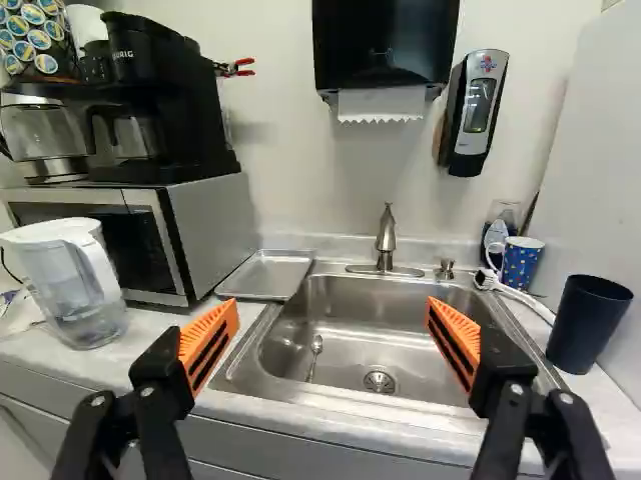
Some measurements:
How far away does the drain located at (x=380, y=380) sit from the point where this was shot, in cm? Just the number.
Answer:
67.7
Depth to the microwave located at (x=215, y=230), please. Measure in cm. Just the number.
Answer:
66.9
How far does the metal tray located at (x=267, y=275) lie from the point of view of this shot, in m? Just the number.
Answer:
0.773
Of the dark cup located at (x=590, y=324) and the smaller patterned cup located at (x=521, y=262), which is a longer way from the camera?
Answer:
smaller patterned cup
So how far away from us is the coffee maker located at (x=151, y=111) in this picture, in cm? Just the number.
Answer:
58.7
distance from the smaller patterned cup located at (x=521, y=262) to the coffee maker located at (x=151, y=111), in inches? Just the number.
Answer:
40.7
